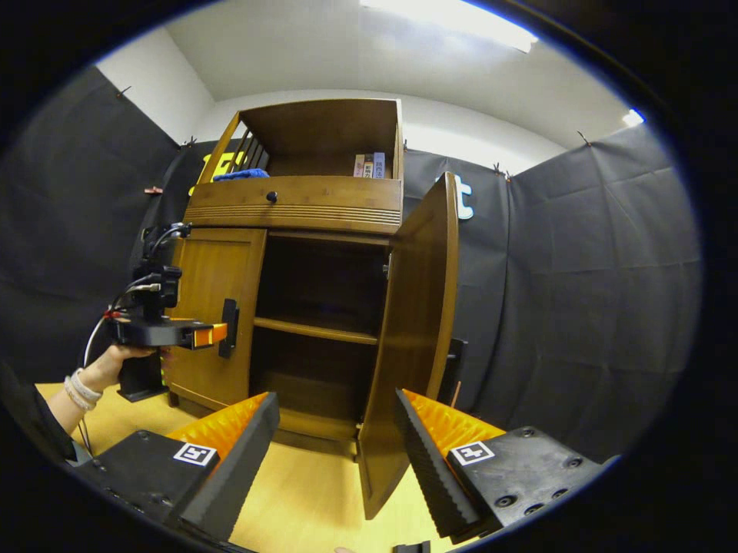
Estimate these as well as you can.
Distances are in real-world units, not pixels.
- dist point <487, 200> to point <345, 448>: 1.304 meters.
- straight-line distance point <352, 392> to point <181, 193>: 1.321 meters.
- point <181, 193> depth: 0.922 meters.
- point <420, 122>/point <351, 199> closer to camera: Point <351, 199>.
